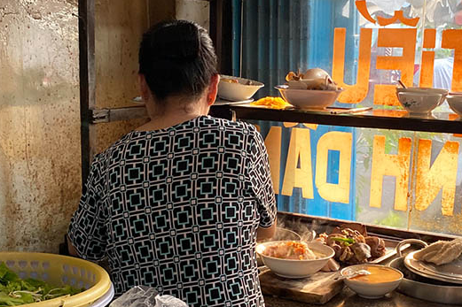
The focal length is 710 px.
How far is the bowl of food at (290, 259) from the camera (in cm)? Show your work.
Edge pixels: (256, 254), (334, 254)
True size ≈ 33.9 cm
Size in the image = 334 − 256 = 78 px
Depth = focal length × true size / size in the image = 710 × 33.9 / 78 = 308.6 cm
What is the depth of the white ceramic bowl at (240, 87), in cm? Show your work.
Edge pixels: (219, 78), (263, 87)
True size ≈ 21.3 cm
Size in the image = √((263 − 219)² + (87 − 78)²) = 45 px
Depth = focal length × true size / size in the image = 710 × 21.3 / 45 = 336.1 cm
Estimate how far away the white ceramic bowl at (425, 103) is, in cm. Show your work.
Edge pixels: (396, 94), (446, 97)
True size ≈ 20.4 cm
Size in the image = √((446 − 396)² + (97 − 94)²) = 50 px
Depth = focal length × true size / size in the image = 710 × 20.4 / 50 = 289.7 cm
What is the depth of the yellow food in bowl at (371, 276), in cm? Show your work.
Edge pixels: (347, 275), (402, 275)
True size ≈ 23.3 cm
Size in the image = 402 − 347 = 55 px
Depth = focal length × true size / size in the image = 710 × 23.3 / 55 = 300.8 cm
